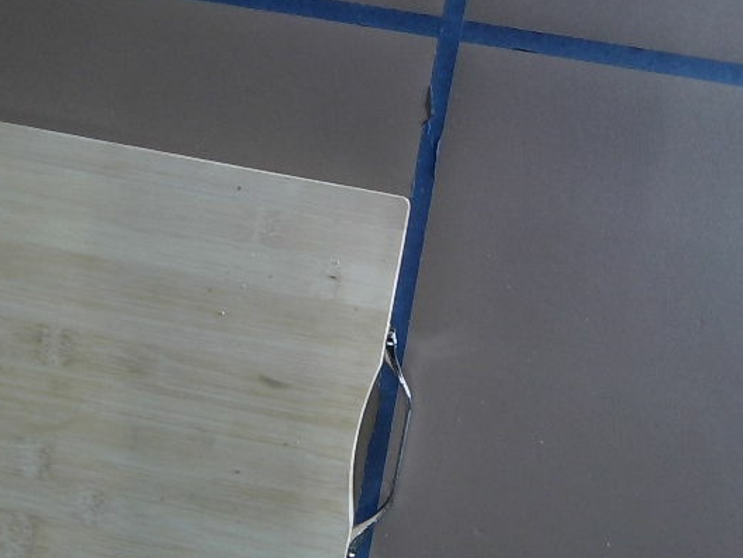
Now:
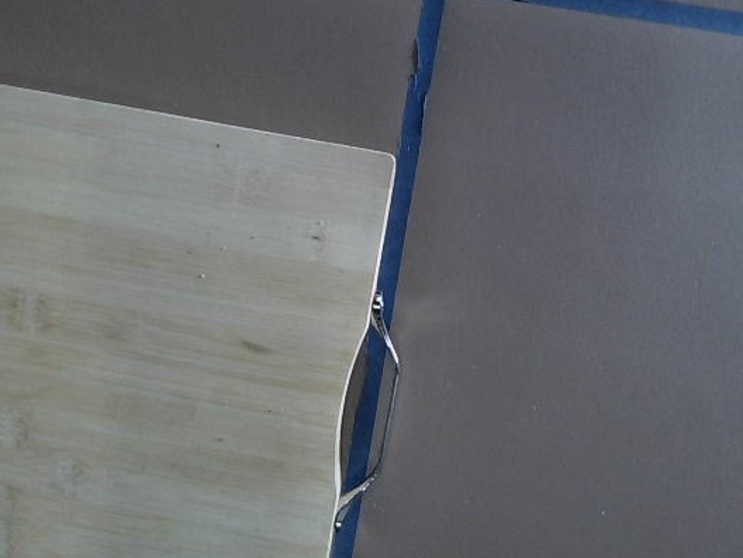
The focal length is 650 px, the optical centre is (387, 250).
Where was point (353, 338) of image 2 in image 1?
[367, 374]
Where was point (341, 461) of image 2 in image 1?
[354, 493]
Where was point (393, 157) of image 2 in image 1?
[407, 200]
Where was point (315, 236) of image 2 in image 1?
[332, 275]
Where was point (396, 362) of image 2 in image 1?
[408, 397]
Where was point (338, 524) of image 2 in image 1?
[351, 555]
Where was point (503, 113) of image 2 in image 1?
[512, 158]
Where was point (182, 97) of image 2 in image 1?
[204, 141]
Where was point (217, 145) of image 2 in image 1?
[238, 188]
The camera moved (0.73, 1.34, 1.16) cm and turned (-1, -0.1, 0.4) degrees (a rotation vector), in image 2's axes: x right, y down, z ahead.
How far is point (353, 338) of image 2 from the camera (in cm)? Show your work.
Same point in image 1: (367, 374)
Lens distortion: small
Corrected for the turn = (367, 374) rotated by (1, 0.1, -0.4) degrees = (369, 362)
Disparity in y = 362 - 338 = 24 px
Pixels from centre = 362 - 250 = 112 px
Depth = (focal length * move down - pixels from centre * move ahead) / disparity = (650 * 1.34 - 112 * 1.16) / 24 = (871 - 129.92) / 24 = 741.08 / 24 = 30.9 cm
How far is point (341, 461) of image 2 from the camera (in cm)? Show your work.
Same point in image 1: (354, 493)
Lens distortion: small
Corrected for the turn = (354, 493) rotated by (1, 0.1, -0.4) degrees = (357, 480)
Disparity in y = 480 - 461 = 19 px
Pixels from centre = 480 - 250 = 230 px
Depth = (focal length * move down - pixels from centre * move ahead) / disparity = (650 * 1.34 - 230 * 1.16) / 19 = (871 - 266.8) / 19 = 604.2 / 19 = 31.8 cm
